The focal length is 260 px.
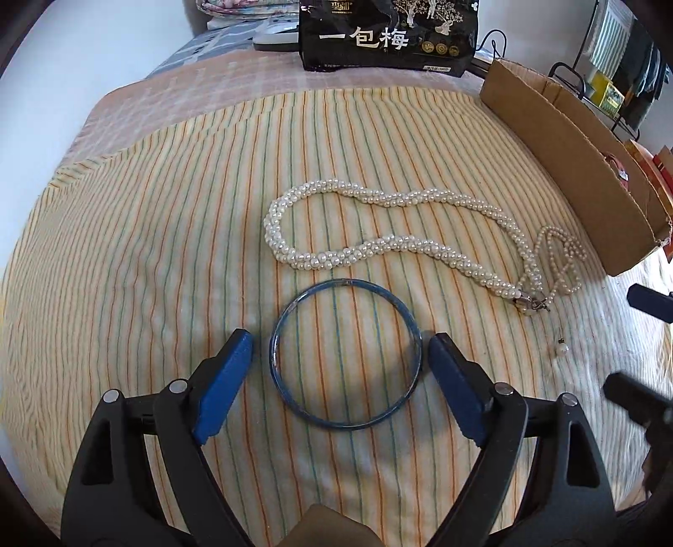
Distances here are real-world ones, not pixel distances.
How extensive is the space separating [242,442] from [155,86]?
47.4 cm

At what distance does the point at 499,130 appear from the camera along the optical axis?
201mm

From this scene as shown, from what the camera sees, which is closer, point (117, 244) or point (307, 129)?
point (117, 244)

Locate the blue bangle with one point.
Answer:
(345, 353)

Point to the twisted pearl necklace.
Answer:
(378, 249)

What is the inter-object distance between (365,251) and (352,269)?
0.45 inches

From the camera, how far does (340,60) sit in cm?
24.0

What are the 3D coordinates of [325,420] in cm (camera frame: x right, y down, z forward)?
(-0.6, 6.7, 9.8)

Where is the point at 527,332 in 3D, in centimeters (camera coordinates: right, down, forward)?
(10.6, 3.7, 11.4)

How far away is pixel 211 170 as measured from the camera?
0.159 m

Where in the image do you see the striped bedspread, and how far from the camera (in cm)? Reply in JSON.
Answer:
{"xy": [139, 260], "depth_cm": 12.6}

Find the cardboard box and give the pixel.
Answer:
(563, 168)

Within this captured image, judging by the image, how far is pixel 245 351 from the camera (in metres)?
0.098

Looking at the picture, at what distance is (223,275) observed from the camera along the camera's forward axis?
124 mm

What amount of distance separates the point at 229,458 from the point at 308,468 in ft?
0.120

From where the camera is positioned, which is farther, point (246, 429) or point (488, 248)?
point (488, 248)

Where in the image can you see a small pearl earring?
(561, 348)

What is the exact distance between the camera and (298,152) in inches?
6.55

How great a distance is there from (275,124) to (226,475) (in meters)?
0.234

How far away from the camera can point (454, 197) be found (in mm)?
148

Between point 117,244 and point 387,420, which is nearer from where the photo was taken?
point 387,420

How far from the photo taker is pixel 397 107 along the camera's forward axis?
0.202 m
